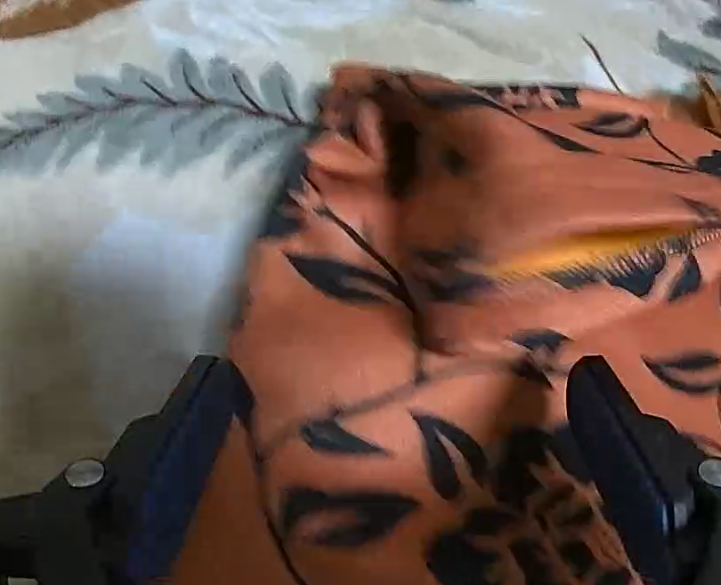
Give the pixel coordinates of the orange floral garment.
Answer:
[613,342]

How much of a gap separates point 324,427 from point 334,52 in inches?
6.70

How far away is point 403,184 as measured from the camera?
159 millimetres

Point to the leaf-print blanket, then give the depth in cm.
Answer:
(60, 178), 16.7 cm

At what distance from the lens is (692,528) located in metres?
0.067

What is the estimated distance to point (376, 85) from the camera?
174mm

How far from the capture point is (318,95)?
0.208 meters

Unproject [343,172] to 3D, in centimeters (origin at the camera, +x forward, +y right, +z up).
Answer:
(15.5, -0.5, 3.5)

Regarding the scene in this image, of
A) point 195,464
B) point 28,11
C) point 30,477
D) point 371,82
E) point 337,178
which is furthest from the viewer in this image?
point 28,11

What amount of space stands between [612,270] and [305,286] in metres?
0.084

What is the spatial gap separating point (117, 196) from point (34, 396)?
0.072m

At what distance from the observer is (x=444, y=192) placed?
0.487 ft

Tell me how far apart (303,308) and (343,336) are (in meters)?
0.012

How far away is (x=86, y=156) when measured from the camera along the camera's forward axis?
173 mm

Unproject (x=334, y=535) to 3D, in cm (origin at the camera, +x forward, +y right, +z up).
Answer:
(10.7, -0.6, -5.1)

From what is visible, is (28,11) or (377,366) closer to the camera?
(377,366)

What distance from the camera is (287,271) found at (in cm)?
13.7

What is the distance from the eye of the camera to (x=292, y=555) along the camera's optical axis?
0.338 feet

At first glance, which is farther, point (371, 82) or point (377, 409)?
point (371, 82)
